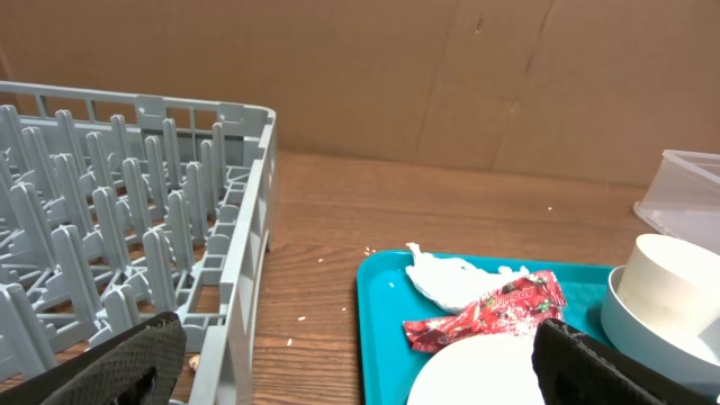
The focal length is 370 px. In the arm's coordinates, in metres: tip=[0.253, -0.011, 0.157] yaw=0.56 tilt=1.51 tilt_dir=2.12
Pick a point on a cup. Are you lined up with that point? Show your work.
Cup: at (668, 288)
Where the gripper would land if it went straight down: below the image
Error right in the image ≈ 0.262 m
Error up in the image ≈ 0.150 m
Image right, in the arm's axes = (cos(yaw), sin(yaw)) = (cos(0.56), sin(0.56)) = (0.847, 0.531)
Image up, in the arm's axes = (-sin(yaw), cos(yaw)) = (-0.531, 0.847)
Move = error right * image right + error up * image up = 0.262 * (0.847, 0.531) + 0.150 * (-0.531, 0.847) = (0.142, 0.266) m
New position = tip + move = (0.253, -0.011) + (0.142, 0.266) = (0.395, 0.255) m
Distance to move = sqrt(0.142^2 + 0.266^2) = 0.302 m
Lined up (within 0.02 m)? 0.302 >= 0.02, so no
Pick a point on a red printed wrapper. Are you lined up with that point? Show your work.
Red printed wrapper: at (519, 305)
Where the gripper would land if it went straight down: below the image
Error right in the image ≈ 0.156 m
Error up in the image ≈ 0.158 m
Image right, in the arm's axes = (cos(yaw), sin(yaw)) = (cos(0.56), sin(0.56)) = (0.847, 0.531)
Image up, in the arm's axes = (-sin(yaw), cos(yaw)) = (-0.531, 0.847)
Move = error right * image right + error up * image up = 0.156 * (0.847, 0.531) + 0.158 * (-0.531, 0.847) = (0.048, 0.217) m
New position = tip + move = (0.253, -0.011) + (0.048, 0.217) = (0.301, 0.206) m
Distance to move = sqrt(0.048^2 + 0.217^2) = 0.222 m
Lined up (within 0.02 m)? 0.222 >= 0.02, so no
